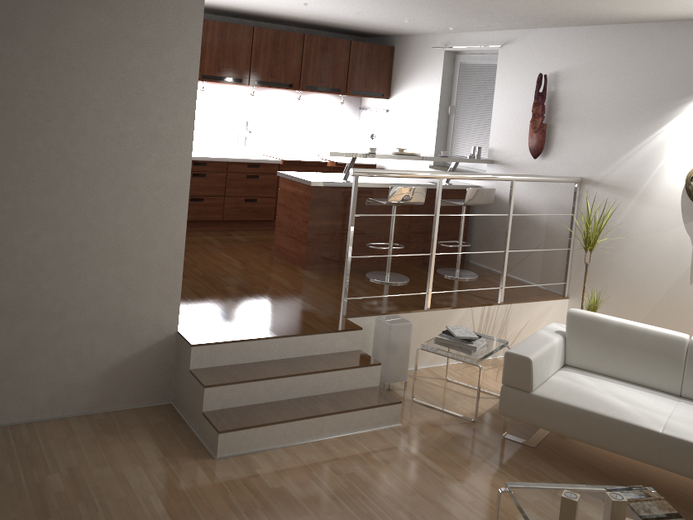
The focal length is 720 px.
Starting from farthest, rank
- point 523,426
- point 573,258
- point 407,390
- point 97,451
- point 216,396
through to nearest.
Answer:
1. point 573,258
2. point 407,390
3. point 523,426
4. point 216,396
5. point 97,451

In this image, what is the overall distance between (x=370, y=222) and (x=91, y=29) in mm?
3427

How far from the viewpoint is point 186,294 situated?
5373mm

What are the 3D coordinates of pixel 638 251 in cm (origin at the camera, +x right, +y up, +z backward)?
(230, 7, -582)

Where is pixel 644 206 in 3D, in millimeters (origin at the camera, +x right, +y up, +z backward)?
(2338, 425, -5730)

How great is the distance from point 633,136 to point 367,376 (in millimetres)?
2917

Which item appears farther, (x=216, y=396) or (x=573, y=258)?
(x=573, y=258)

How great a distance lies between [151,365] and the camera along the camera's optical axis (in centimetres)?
456

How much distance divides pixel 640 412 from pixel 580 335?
0.71 meters

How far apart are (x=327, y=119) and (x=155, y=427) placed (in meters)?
5.35

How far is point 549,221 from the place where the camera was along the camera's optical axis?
6563 millimetres

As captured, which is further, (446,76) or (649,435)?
(446,76)

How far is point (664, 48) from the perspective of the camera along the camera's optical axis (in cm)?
546

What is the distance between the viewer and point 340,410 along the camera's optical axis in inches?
175

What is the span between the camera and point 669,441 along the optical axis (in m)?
4.01

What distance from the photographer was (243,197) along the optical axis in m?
7.84

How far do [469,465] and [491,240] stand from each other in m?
3.29

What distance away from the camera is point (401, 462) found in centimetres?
424

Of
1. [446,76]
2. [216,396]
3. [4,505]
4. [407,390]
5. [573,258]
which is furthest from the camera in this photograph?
[446,76]

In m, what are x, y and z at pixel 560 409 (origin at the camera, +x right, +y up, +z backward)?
(1.21, -0.83, -4.31)

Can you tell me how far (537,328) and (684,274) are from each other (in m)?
1.29

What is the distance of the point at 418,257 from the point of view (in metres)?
7.12
